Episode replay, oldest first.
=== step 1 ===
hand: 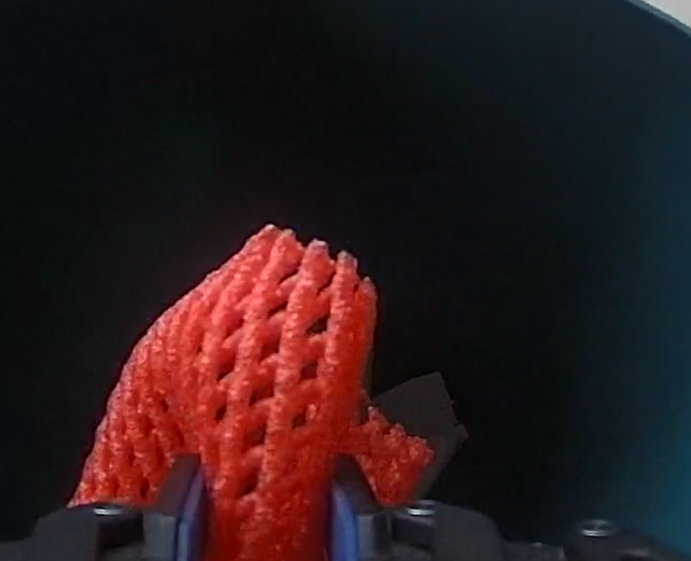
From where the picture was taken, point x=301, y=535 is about 12.1 centimetres away.
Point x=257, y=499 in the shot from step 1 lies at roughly 12.0 centimetres from the camera.
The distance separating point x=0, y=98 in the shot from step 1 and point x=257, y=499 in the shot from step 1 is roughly 16.3 centimetres.
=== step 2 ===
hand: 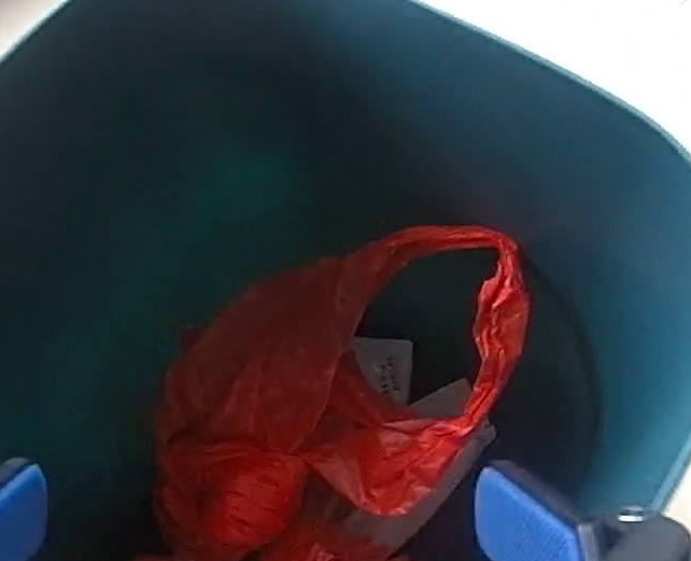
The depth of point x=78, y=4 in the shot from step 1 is 21.7 centimetres.
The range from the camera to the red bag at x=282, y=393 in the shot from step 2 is 35.4 centimetres.
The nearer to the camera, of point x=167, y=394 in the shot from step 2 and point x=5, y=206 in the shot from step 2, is point x=5, y=206 in the shot from step 2.
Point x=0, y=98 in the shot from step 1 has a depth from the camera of 22.2 centimetres.
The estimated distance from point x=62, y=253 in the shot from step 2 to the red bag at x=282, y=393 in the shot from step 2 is 11.5 centimetres.
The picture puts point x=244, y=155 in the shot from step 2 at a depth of 33.4 centimetres.
